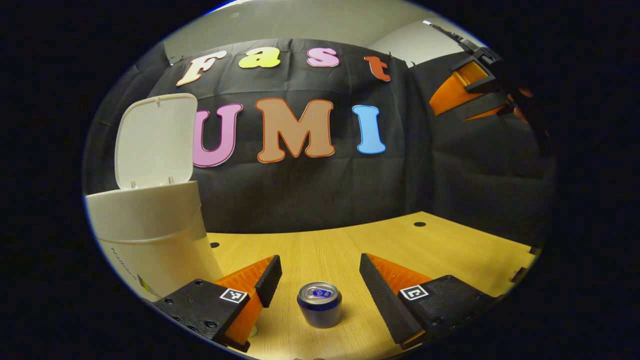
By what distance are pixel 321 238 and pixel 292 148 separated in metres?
0.436

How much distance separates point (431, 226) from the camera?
21.82 inches

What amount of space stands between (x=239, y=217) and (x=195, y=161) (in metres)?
0.358

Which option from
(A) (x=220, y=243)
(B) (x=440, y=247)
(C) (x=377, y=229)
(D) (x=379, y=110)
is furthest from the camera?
(D) (x=379, y=110)

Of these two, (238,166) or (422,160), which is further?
(422,160)

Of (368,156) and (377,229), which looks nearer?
(377,229)

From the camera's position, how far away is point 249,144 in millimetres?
600

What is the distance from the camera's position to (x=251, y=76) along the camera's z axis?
0.557 meters

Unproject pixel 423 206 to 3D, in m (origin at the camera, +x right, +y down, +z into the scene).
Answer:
(0.626, 0.172, 0.802)

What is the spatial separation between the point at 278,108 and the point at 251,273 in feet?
2.212

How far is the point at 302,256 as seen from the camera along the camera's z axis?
454 mm

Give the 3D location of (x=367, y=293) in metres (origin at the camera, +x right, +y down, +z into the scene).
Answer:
(0.102, 0.278, 0.252)

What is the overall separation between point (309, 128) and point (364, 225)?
21.96 inches

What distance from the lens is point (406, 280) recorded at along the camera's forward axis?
8.1 cm

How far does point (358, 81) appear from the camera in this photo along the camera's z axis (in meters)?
0.670

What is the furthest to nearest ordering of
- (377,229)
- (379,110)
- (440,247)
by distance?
(379,110) → (377,229) → (440,247)

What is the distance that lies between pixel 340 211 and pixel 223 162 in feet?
1.951

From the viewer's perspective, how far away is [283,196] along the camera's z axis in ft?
2.212

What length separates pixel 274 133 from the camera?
613 millimetres

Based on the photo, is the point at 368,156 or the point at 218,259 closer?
the point at 218,259

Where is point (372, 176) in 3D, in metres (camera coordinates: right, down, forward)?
(0.260, -0.028, 0.754)

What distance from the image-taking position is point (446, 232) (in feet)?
1.532

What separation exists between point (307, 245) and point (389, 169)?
579mm
